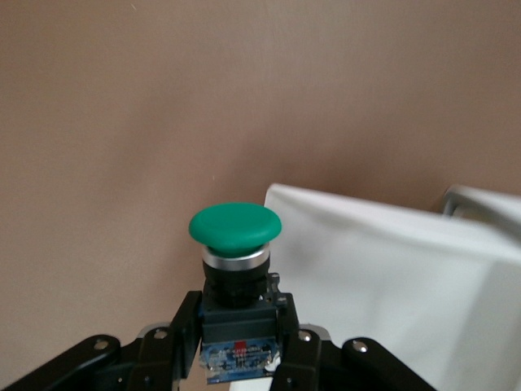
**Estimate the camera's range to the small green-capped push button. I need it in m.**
0.128 metres

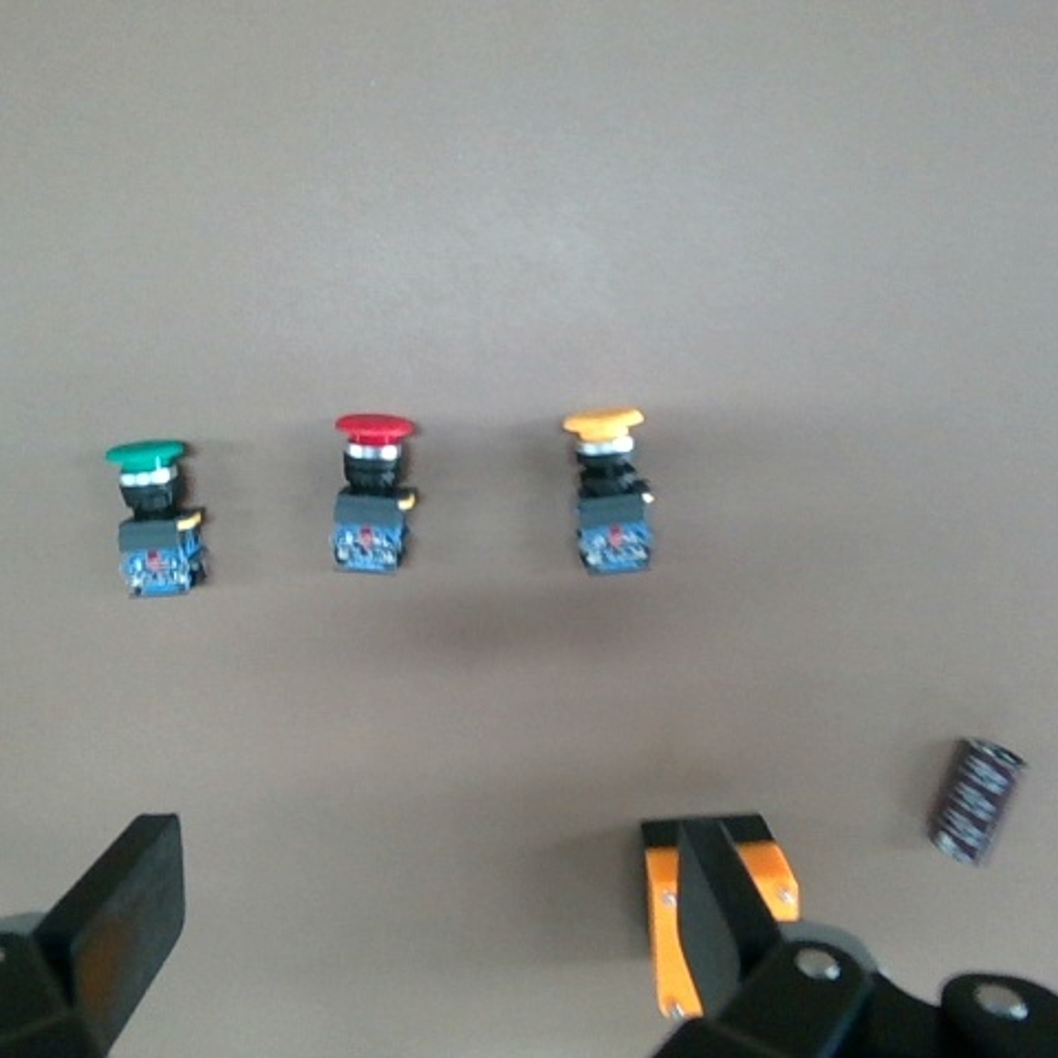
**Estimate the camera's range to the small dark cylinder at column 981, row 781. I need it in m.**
0.455 metres

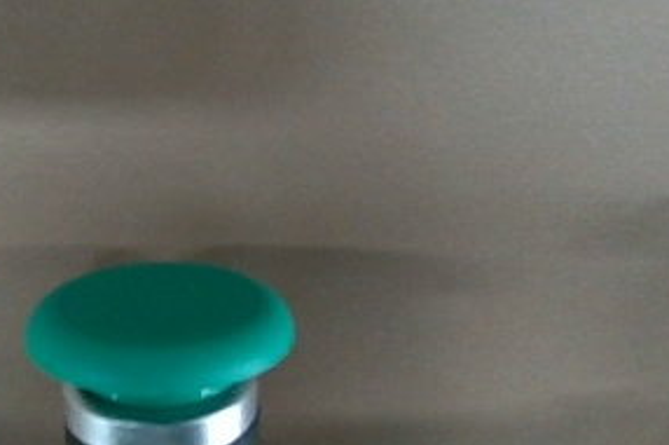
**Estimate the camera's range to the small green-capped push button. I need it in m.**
0.126 metres

